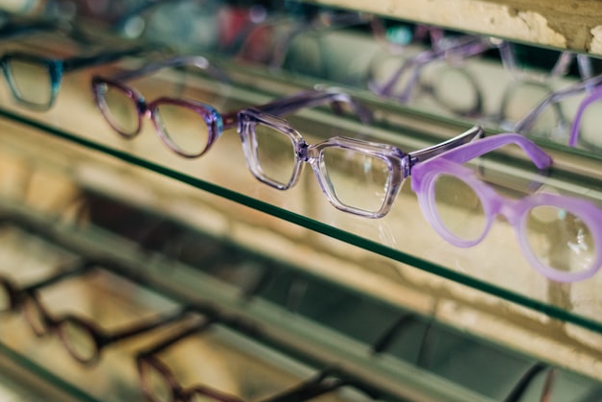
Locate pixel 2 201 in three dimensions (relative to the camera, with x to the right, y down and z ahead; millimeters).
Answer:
(-503, 2, 1347)

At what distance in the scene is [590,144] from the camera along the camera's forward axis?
26.6 inches

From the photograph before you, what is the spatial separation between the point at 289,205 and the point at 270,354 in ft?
1.13

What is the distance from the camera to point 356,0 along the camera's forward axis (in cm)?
74

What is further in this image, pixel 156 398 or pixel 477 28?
pixel 156 398

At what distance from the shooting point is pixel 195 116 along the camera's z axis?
0.70 m

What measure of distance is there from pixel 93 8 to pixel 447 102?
614 millimetres

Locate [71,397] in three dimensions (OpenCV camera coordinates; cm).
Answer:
(-37, 32, 127)

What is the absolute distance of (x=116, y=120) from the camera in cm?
78

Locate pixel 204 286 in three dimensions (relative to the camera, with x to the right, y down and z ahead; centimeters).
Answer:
(-12, 11, 97)

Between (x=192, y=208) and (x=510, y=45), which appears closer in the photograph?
(x=510, y=45)

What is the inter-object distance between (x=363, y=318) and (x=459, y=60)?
306mm

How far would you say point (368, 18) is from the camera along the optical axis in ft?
3.04

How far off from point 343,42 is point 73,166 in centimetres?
55

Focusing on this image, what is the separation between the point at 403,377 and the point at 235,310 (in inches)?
10.5

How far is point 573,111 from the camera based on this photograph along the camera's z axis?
0.71m

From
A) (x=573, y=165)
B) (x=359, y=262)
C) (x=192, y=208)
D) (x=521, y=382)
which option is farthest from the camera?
(x=192, y=208)

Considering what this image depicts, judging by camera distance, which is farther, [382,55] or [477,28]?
[382,55]

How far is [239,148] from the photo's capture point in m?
0.69

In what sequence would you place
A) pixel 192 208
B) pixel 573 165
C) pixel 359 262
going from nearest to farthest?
pixel 573 165 < pixel 359 262 < pixel 192 208

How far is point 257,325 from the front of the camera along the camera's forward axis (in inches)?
38.3

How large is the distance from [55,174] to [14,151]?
115 millimetres

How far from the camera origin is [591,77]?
739mm
